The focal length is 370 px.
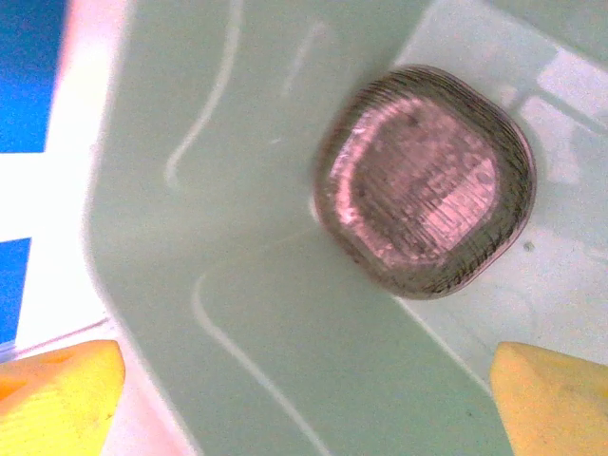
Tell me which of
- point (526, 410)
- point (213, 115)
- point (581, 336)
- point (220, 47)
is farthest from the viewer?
point (581, 336)

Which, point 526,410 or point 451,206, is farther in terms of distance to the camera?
point 451,206

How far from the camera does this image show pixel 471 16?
0.759 ft

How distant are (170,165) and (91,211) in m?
0.046

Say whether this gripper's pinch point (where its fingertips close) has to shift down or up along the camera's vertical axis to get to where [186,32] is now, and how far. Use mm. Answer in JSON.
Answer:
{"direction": "up", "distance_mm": 120}

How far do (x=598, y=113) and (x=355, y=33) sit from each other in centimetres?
14.5

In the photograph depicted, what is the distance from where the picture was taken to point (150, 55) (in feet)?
0.522

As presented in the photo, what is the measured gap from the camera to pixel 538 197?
229 millimetres

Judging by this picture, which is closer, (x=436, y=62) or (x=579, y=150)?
(x=579, y=150)

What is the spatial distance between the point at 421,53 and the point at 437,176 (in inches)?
3.35

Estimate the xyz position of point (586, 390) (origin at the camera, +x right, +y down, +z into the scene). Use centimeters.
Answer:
(5.2, 3.0, 6.8)

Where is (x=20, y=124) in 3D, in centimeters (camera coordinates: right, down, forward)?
(-25.8, -9.4, 33.8)

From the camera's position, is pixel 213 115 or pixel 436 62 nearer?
pixel 213 115

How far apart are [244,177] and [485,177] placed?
0.498 feet

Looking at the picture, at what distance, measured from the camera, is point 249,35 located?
184 millimetres

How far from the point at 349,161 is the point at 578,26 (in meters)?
0.152

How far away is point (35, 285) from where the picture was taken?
51.4 cm

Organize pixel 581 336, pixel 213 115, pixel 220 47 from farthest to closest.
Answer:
1. pixel 581 336
2. pixel 213 115
3. pixel 220 47

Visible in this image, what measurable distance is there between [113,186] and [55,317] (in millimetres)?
539

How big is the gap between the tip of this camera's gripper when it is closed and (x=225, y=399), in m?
0.109

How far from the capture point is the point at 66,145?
38.4cm

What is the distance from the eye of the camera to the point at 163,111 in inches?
7.10

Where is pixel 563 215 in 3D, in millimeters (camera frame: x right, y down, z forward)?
(158, -8, 223)

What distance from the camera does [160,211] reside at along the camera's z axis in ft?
0.707

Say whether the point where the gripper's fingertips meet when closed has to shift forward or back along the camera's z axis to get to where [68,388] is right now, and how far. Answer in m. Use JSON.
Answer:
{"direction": "back", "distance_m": 0.018}

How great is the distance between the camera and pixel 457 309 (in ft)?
0.895

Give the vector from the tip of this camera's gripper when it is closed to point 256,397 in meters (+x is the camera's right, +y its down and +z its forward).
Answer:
(-0.025, 0.053, 0.097)
